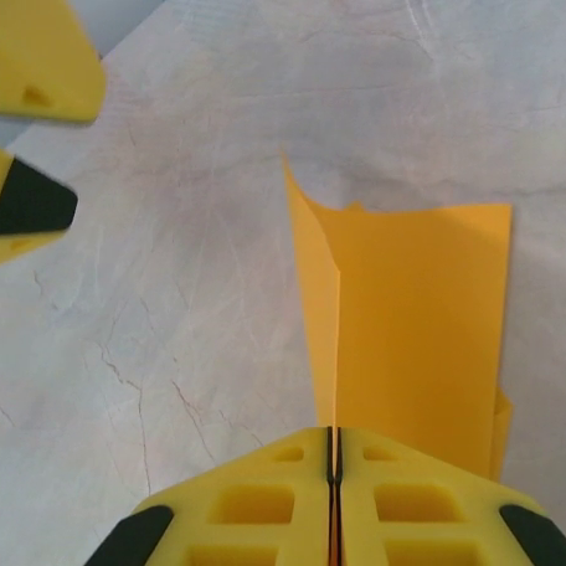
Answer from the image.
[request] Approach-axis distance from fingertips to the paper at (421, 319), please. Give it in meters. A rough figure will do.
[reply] 0.05 m.
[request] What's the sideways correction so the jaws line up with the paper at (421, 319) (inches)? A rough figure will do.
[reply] Right 1 in.
